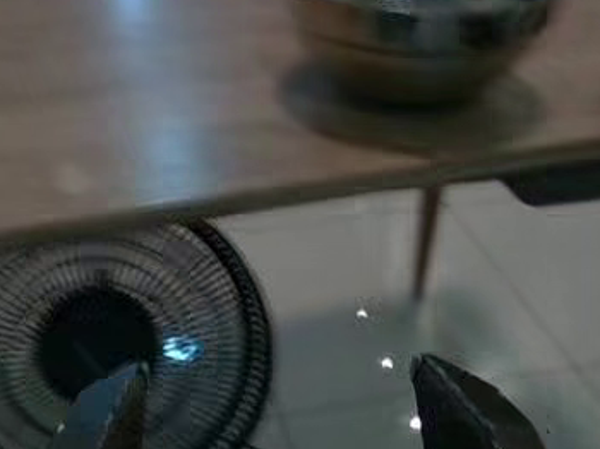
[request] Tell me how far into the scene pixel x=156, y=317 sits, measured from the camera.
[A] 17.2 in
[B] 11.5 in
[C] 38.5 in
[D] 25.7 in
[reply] [D] 25.7 in
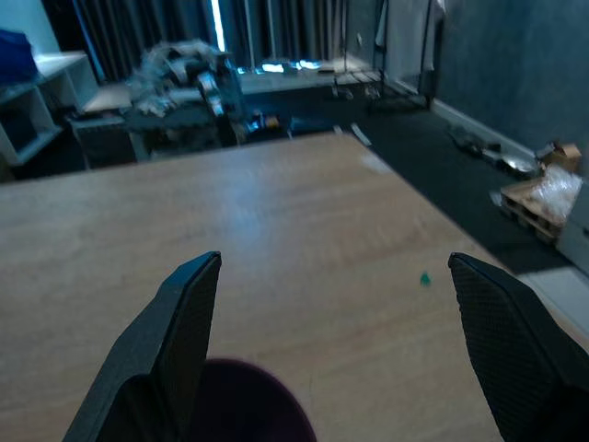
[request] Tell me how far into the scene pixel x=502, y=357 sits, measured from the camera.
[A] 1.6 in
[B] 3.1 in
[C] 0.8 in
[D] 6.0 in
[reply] [B] 3.1 in
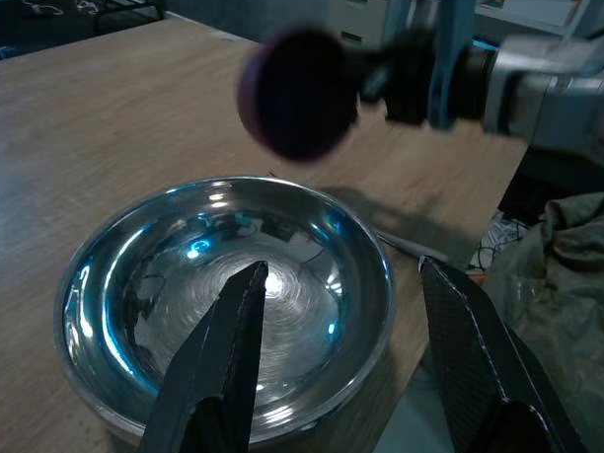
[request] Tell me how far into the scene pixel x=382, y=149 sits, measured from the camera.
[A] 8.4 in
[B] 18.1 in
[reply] [B] 18.1 in
